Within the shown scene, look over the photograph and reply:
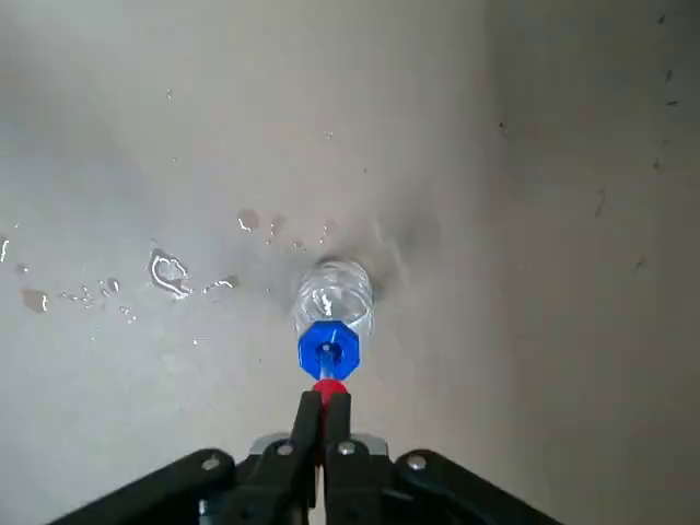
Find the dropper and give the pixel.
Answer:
(329, 385)

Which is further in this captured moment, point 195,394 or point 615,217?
point 195,394

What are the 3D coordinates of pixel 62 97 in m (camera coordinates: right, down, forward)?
(-0.211, -0.122, 0.307)

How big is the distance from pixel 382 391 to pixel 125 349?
22.4 cm

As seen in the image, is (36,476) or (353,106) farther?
(36,476)

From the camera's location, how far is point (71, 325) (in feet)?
1.171

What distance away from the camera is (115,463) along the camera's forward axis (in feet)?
1.294

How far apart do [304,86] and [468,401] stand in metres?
0.288

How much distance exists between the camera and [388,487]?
10.0cm

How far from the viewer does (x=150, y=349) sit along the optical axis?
14.22 inches

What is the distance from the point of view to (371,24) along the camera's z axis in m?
0.288

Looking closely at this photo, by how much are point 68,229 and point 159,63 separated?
14.9 centimetres

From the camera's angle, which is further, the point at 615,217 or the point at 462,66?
the point at 615,217

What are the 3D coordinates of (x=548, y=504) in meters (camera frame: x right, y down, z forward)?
(0.185, 0.226, 0.394)

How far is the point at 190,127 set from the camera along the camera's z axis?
1.018 ft

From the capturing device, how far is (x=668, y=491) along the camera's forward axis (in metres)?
0.386

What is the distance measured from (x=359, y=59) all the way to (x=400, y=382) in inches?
10.10

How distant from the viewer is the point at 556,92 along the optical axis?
29.7 cm
